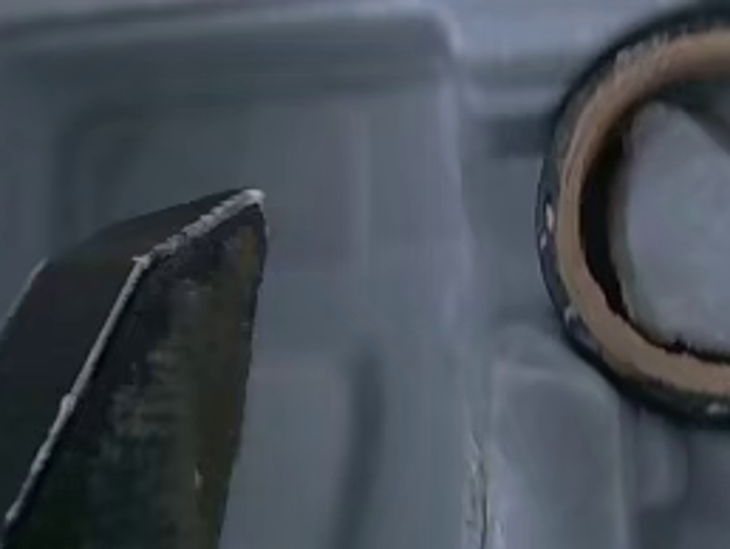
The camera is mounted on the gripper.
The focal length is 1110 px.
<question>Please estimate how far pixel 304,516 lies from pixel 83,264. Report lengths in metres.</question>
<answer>roughly 0.054m</answer>
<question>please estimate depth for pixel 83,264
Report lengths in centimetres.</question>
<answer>roughly 7.7cm</answer>
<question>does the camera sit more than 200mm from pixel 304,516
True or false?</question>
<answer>false</answer>
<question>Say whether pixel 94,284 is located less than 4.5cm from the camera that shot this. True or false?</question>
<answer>false</answer>
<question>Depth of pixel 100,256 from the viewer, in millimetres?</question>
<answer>roughly 79mm</answer>
